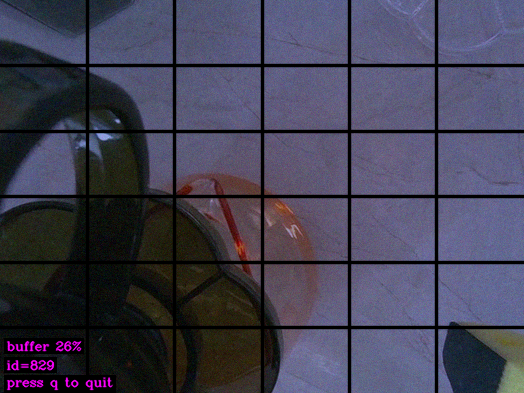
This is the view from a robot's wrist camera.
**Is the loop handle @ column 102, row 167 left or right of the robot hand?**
Left.

